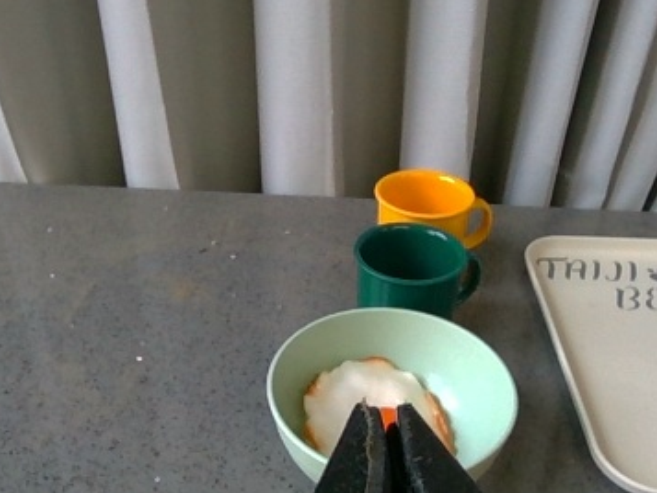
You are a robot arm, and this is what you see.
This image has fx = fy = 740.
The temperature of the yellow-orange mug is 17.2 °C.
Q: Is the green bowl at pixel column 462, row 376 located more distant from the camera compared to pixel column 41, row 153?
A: No.
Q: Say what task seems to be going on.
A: The gripper seems to be picking up or placing the egg-like item in the bowl.
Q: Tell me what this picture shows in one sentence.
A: The picture shows a gripper over a light green bowl with an egg-like item in it, near two mugs and a cream tray on a grey tabletop.
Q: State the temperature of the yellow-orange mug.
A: The yellow-orange mug is at 17.2 °C.
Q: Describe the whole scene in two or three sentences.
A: A pale green bowl holding what looks like a fried egg sits on a speckled grey surface, with dark gripper fingers reaching into it. Behind the bowl are a dark green mug and a yellow-orange mug, and a cream tray with dark lettering is partly visible on the right. Light grey curtains hang in the background.
